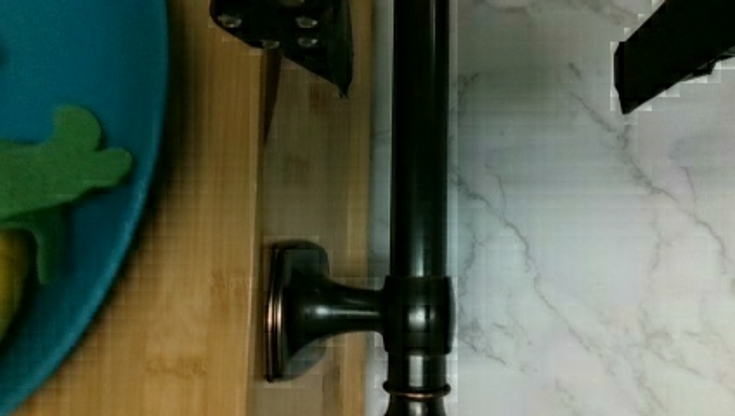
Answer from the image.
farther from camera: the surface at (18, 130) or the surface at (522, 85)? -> surface at (522, 85)
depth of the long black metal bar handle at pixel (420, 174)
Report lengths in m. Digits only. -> 0.198
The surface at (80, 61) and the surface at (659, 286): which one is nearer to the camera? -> surface at (80, 61)
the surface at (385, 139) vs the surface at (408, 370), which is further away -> surface at (385, 139)
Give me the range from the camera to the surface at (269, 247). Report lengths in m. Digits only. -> 0.189
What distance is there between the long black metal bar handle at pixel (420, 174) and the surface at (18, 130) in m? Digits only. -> 0.143
